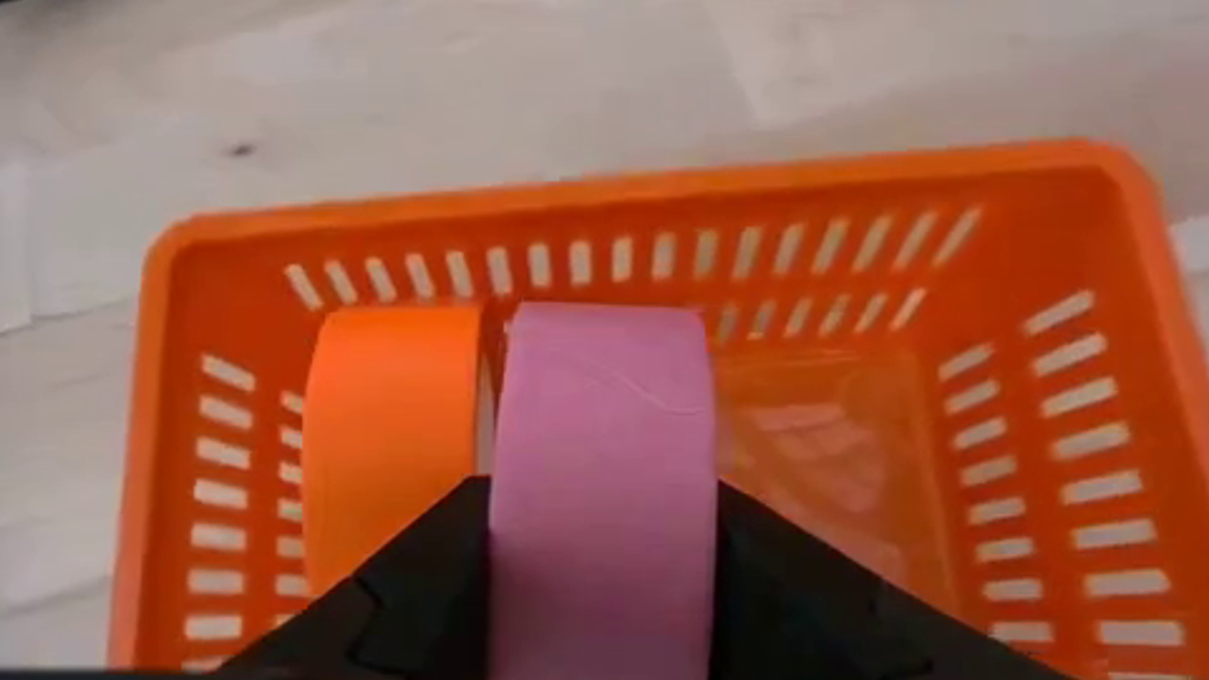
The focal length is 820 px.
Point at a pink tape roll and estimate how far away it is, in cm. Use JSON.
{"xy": [600, 515], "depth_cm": 8.8}
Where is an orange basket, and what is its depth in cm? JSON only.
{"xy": [976, 424], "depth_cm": 15.1}
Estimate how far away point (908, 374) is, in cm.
16.6
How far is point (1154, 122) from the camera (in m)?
0.180
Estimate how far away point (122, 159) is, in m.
0.201
